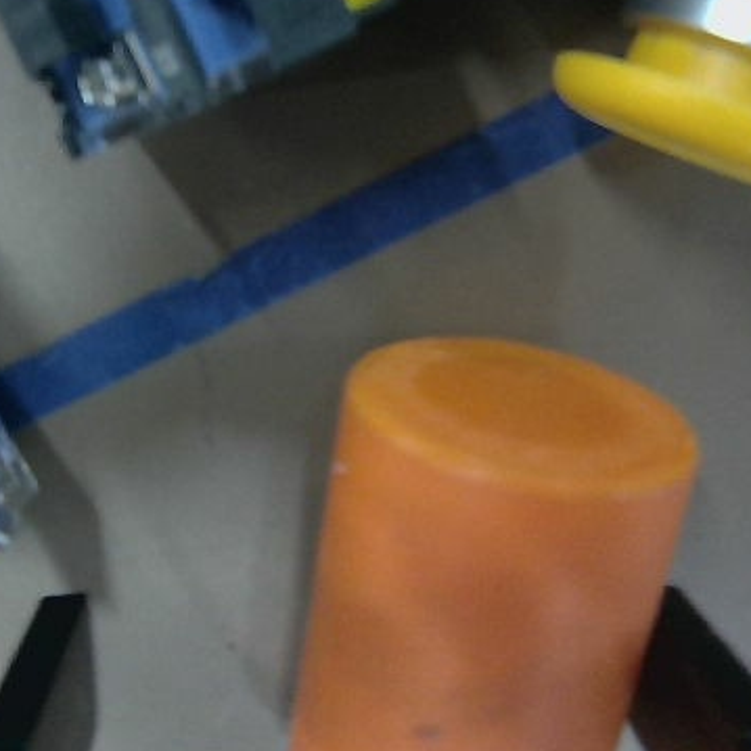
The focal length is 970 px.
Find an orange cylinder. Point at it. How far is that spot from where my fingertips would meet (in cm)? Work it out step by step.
Where the fingertips would meet: pixel (353, 621), depth ≈ 16.0 cm
Orange cylinder: pixel (511, 490), depth ≈ 10.8 cm
Forward = object depth - fingertip depth = 10.8 - 16.0 = -5.2 cm
Right of the fingertips ≈ 1.3 cm
Down from the fingertips ≈ -3.3 cm
Distance = √(forward² + right² + down²) = √((-5.2)² + 1.3² + (-3.3)²) = 6.3 cm
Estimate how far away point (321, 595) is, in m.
0.137
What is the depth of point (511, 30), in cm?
13.6
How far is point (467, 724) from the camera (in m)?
0.118
